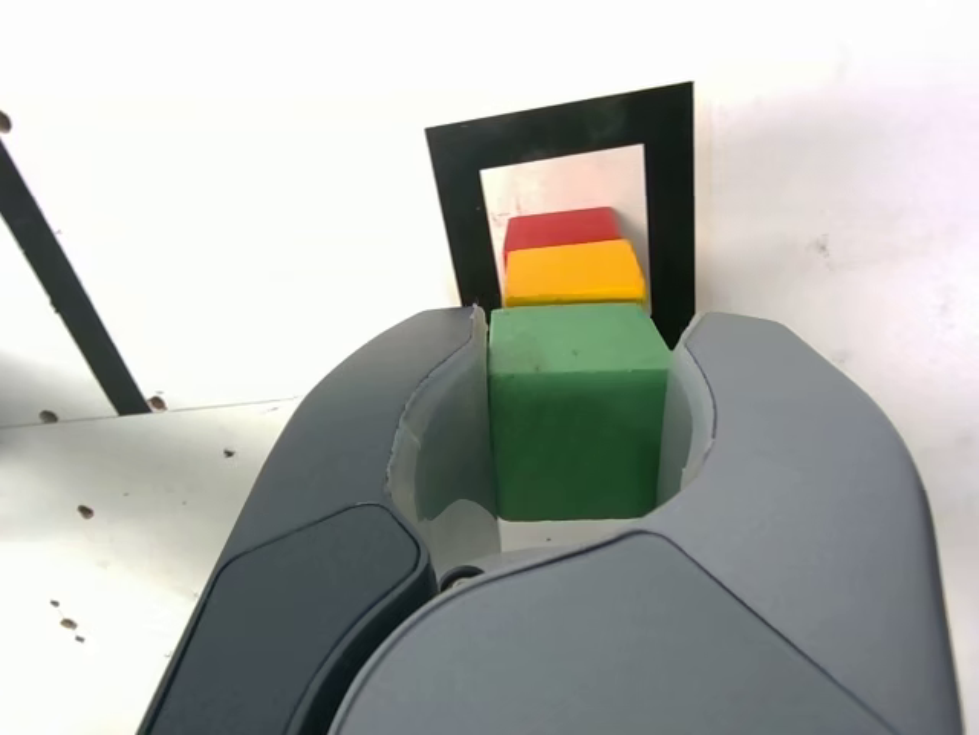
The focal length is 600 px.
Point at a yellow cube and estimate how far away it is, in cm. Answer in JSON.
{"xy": [589, 271], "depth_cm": 17.9}
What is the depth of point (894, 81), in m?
0.20
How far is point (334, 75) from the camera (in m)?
0.22
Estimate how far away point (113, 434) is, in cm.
31.3
